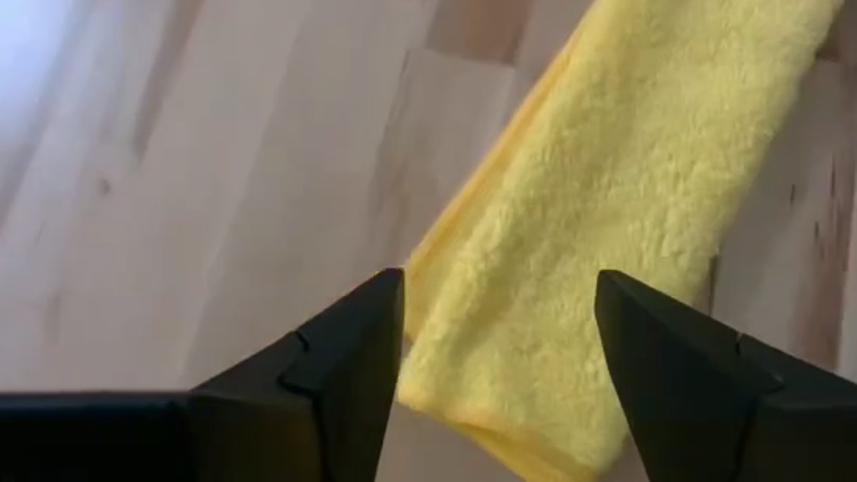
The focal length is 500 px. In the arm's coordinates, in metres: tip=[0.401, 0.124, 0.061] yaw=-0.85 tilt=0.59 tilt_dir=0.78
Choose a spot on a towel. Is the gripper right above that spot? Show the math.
Towel: pixel (606, 186)
Spot straight below the gripper: (503, 306)
Error right in the picture ≈ 0.038 m
Error up in the picture ≈ 0.041 m
Picture right, in the arm's axes = (cos(yaw), sin(yaw)) = (cos(-0.85), sin(-0.85)) = (0.660, -0.751)
Picture up, in the arm's axes = (-sin(yaw), cos(yaw)) = (0.751, 0.660)
Move = error right × picture right + error up × picture up = 0.038 × (0.660, -0.751) + 0.041 × (0.751, 0.660) = (0.056, -0.001) m
New position = tip + move = (0.401, 0.124) + (0.056, -0.001) = (0.457, 0.123) m
Distance to move = √(0.056² + (-0.001)²) = 0.056 m
Lined up (within 0.02 m)? 0.056 ≥ 0.02, so no
